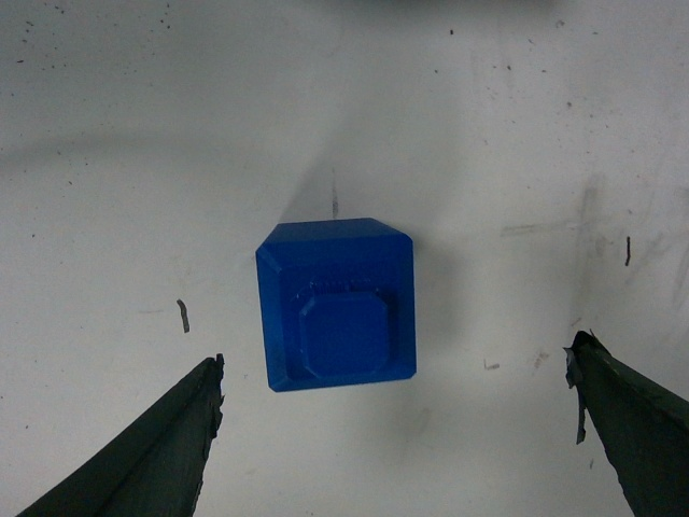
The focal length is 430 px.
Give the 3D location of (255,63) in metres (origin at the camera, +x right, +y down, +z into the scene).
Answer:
(-0.037, -0.084, 0.178)

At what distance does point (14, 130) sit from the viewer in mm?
170

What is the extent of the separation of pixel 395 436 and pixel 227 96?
0.178 meters

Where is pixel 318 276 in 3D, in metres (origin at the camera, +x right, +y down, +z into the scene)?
(-0.007, 0.003, 0.120)

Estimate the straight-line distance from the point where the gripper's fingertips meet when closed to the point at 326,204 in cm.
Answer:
10.5

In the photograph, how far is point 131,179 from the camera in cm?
17.9

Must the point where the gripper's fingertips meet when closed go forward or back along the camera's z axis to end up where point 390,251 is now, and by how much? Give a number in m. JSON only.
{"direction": "forward", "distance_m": 0.023}

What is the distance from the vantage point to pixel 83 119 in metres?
0.172

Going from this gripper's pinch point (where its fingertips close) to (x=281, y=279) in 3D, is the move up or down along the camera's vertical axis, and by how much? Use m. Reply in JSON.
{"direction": "up", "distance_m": 0.018}

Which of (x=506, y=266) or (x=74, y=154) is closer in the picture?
(x=74, y=154)

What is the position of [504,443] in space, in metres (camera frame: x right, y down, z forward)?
(0.083, 0.094, 0.223)

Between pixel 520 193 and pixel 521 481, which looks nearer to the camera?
pixel 520 193

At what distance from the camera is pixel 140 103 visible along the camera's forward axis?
0.174 metres

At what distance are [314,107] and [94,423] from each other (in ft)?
0.569

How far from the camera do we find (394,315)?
4.85 inches

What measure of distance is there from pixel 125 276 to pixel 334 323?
0.118 metres

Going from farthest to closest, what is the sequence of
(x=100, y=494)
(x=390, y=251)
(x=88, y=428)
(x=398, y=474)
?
(x=398, y=474) > (x=88, y=428) > (x=390, y=251) > (x=100, y=494)

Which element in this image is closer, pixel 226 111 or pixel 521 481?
pixel 226 111

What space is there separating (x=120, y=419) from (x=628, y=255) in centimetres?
25.8

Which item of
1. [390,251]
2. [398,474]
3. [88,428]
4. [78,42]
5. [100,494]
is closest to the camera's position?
[100,494]

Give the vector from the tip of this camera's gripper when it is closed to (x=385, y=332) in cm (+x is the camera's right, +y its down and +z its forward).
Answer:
(0.3, -0.4, 1.5)

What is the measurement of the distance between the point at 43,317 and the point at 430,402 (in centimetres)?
18.1

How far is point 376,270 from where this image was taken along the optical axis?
121mm

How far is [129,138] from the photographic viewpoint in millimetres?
176

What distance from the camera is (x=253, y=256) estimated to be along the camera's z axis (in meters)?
0.191

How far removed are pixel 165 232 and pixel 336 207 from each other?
0.075 meters

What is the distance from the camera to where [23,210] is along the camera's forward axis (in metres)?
0.175
